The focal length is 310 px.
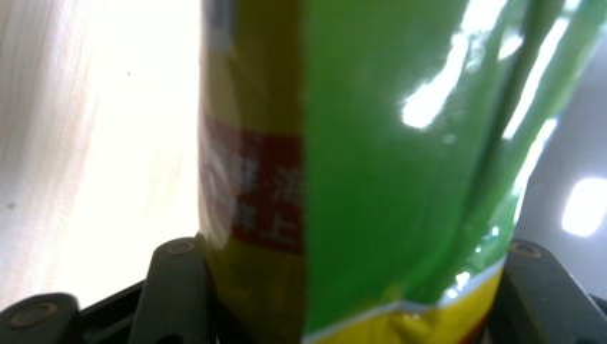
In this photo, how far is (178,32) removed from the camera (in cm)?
19.7

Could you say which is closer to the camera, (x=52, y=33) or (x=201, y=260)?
(x=201, y=260)

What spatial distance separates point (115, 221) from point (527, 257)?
21.6 centimetres

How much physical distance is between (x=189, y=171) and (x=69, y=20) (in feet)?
0.41

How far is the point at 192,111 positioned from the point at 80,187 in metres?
0.09

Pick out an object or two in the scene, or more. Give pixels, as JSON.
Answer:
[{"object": "pouch", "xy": [372, 164]}]

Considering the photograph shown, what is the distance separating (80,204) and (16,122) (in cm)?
5.6

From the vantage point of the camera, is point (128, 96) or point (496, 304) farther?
point (128, 96)

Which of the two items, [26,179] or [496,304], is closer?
[496,304]

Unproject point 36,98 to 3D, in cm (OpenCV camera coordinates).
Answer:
(-12.2, -3.4, 14.1)

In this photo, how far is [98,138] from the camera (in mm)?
173

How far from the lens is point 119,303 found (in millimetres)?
70

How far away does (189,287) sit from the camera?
6.4 centimetres

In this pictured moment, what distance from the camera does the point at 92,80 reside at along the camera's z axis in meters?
0.16

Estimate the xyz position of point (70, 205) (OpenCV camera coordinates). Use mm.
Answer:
(-129, 19, 171)

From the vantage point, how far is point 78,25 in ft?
0.48

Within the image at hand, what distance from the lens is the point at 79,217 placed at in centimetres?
17.8

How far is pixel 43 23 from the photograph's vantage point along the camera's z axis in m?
0.14
